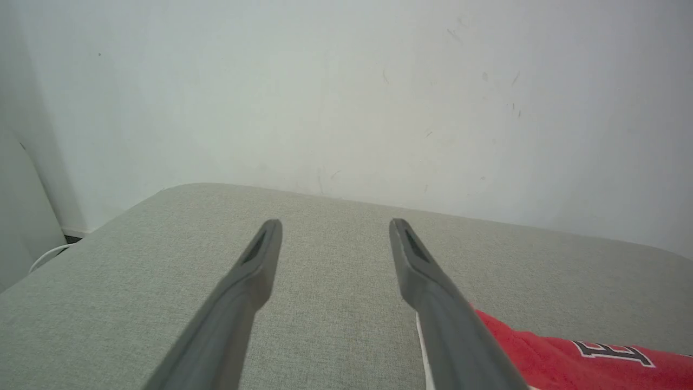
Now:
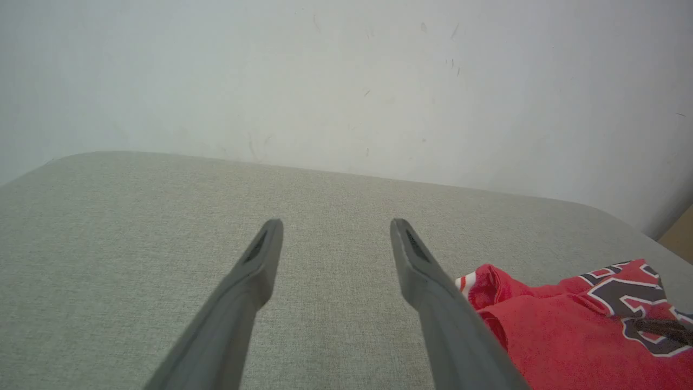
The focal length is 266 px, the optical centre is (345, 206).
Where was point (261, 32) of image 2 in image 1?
[337, 85]
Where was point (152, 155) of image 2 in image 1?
[245, 188]
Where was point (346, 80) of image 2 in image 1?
[409, 124]
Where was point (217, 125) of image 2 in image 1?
[293, 162]
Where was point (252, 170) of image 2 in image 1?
[327, 204]
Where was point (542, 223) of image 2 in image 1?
[613, 268]
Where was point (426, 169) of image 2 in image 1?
[485, 206]
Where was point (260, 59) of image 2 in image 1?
[334, 107]
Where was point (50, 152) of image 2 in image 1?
[155, 180]
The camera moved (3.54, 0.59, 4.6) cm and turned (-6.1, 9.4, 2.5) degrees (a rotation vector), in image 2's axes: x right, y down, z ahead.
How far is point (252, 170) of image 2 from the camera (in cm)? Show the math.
In image 1: (327, 204)
Lens distortion: small
Corrected for the turn = (327, 204) rotated by (6.1, -9.4, -2.5) degrees = (281, 177)
Disparity in x = 281 − 252 = 29 px
Pixels from centre = 281 − 345 = -64 px
Depth = (focal length × move right − pixels from centre × move ahead) ÷ disparity = (266 × 3.54 − (-64) × 4.6) ÷ 29 = (941.64 − (-294.4)) ÷ 29 = 1236.04 ÷ 29 = 42.6 cm
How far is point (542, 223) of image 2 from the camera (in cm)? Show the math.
In image 1: (613, 268)
Lens distortion: too large to triangulate
Estimated depth ≈ 41.5 cm
